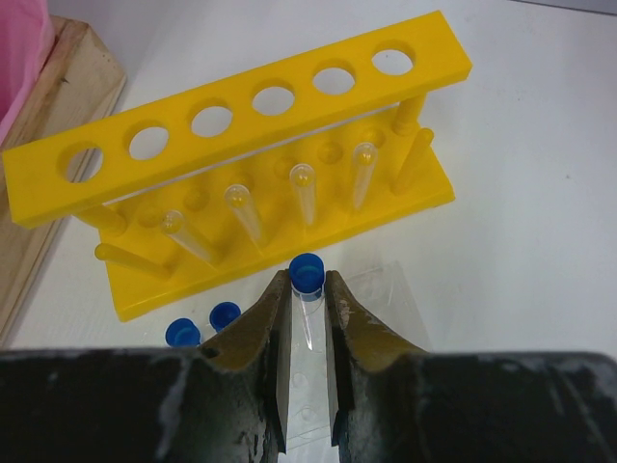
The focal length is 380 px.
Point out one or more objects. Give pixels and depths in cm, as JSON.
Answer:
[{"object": "blue-capped tube", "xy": [307, 275], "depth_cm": 13.8}]

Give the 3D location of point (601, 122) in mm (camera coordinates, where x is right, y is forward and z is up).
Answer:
(213, 277, 81)

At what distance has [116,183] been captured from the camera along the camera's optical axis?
17.0cm

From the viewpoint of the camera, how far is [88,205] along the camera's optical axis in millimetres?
175

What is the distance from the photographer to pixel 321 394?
22.5cm

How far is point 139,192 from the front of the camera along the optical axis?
0.255m

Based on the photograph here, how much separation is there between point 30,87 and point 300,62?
18.2cm

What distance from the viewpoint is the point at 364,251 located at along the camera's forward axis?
9.90 inches

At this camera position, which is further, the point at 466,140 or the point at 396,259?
the point at 466,140

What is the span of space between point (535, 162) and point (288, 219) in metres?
0.182

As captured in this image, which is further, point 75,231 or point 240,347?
point 75,231

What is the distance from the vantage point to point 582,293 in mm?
240

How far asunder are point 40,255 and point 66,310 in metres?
0.041

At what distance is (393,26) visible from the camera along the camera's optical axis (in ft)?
0.629

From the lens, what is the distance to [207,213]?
0.247 metres

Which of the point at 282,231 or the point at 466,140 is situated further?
the point at 466,140

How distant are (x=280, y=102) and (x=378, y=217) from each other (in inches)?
4.72

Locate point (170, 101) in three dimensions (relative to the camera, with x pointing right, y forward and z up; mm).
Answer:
(-71, 183, 63)
